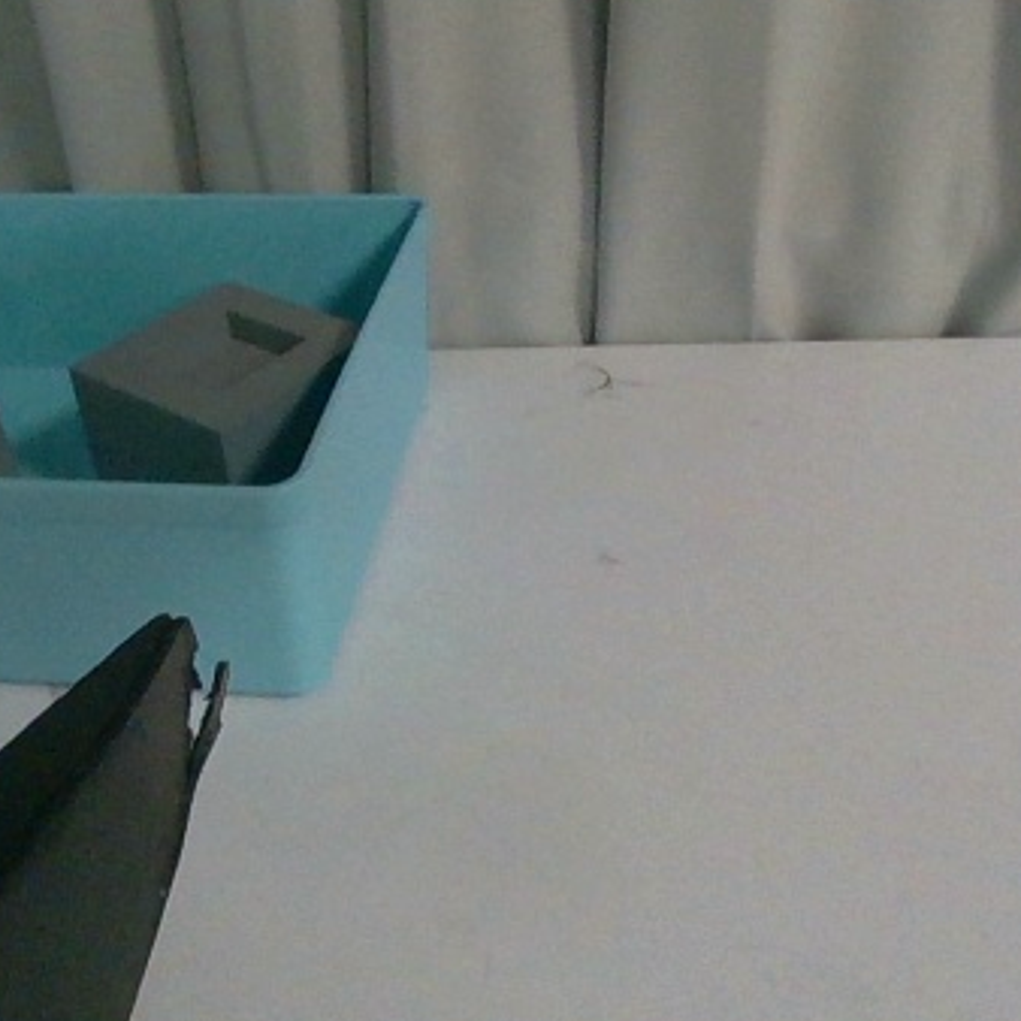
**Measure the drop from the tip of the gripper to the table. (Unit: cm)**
The drop is 26.4 centimeters.

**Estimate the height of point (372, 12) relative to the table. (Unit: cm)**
It's 18.7 centimeters up.

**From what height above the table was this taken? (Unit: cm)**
It's 33.5 centimeters up.

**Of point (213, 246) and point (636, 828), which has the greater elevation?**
Point (213, 246) is higher.

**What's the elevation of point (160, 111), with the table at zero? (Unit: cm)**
It's 13.7 centimeters up.

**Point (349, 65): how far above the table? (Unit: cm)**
It's 15.9 centimeters up.

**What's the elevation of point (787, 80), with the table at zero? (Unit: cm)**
It's 15.1 centimeters up.

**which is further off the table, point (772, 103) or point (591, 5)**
It's point (591, 5).

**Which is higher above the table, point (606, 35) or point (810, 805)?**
It's point (606, 35).

